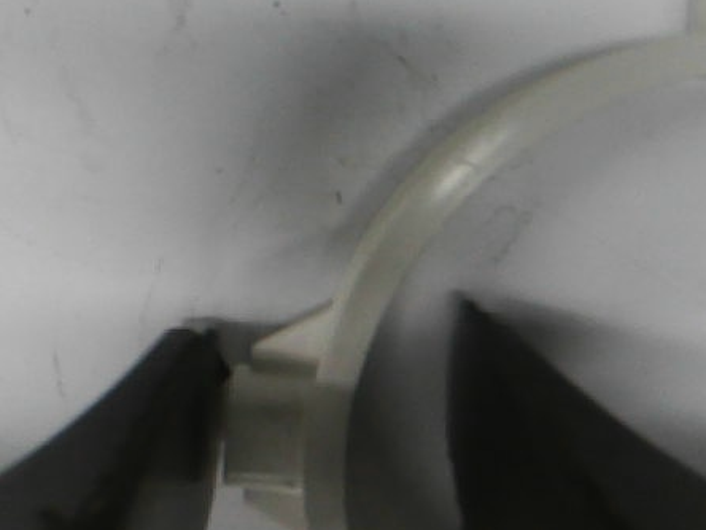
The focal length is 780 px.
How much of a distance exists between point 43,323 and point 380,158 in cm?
5.8

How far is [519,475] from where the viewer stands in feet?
0.31

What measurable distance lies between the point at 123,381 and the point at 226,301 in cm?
2.4

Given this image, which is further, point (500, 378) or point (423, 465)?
point (423, 465)

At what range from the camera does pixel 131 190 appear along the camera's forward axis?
11.8 centimetres

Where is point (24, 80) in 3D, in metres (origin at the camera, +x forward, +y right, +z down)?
(0.115, -0.049, -0.028)

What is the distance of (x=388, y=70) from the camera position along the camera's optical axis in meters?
0.12

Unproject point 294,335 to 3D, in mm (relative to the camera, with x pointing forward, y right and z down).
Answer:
(116, -9, 10)

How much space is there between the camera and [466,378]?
113 millimetres

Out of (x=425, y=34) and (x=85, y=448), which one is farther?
(x=425, y=34)

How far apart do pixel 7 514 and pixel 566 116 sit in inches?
3.14

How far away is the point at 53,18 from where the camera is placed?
11.3cm

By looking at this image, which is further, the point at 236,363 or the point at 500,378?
the point at 236,363

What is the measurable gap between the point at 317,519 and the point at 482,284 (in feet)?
0.14

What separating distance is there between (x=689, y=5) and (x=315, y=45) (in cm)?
5.5

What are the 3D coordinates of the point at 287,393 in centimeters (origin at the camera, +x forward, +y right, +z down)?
(11.3, -0.9, 1.8)

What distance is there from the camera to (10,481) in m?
0.08

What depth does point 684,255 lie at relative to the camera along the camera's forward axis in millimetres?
120

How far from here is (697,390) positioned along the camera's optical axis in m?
0.12

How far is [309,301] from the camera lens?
0.395ft

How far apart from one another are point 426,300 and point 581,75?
4.0 cm
